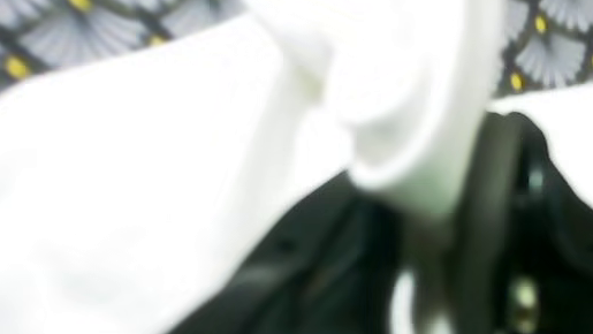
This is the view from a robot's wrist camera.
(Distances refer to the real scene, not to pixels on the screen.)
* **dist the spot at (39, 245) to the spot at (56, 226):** 6mm
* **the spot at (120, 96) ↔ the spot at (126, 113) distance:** 8mm
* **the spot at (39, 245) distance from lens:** 171mm
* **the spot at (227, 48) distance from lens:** 208mm
